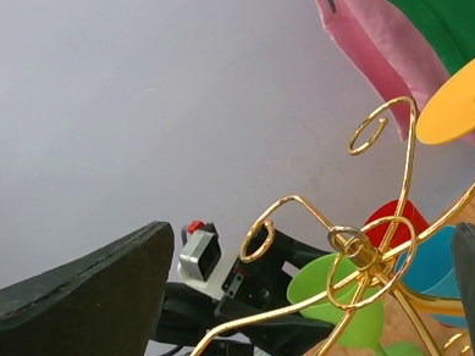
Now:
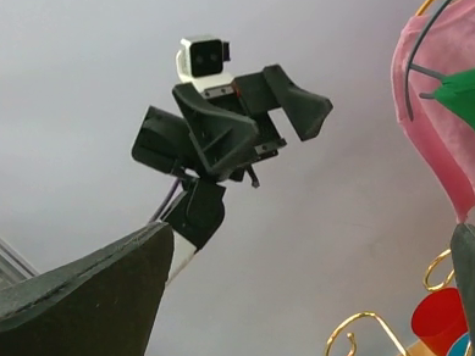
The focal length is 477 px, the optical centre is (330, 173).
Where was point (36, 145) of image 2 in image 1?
out of view
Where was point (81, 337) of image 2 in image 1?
on the gripper
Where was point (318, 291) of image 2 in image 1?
hidden
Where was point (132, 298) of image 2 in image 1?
on the gripper
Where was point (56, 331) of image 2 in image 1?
on the gripper
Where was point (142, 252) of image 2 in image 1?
on the gripper
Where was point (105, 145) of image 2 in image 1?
out of view
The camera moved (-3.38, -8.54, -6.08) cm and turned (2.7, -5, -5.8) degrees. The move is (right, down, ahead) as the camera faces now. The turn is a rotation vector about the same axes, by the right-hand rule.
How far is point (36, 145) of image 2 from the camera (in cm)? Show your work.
Match in image 1: out of view, so can't triangulate
Estimated depth ≈ 80.1 cm
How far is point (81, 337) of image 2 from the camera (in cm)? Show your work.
Match in image 1: it moves with the camera, so can't triangulate
Estimated depth ≈ 9.7 cm
